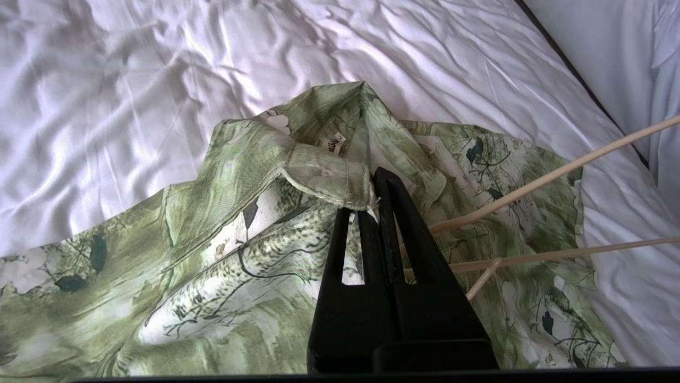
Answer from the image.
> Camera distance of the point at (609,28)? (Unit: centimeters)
97.7 centimeters
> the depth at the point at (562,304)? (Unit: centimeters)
38.0 centimeters
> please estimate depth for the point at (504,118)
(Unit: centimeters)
48.2 centimeters
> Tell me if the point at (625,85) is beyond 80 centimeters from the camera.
Yep
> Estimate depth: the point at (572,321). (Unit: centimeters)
37.2 centimeters
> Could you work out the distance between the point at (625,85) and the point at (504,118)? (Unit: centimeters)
79.0 centimeters
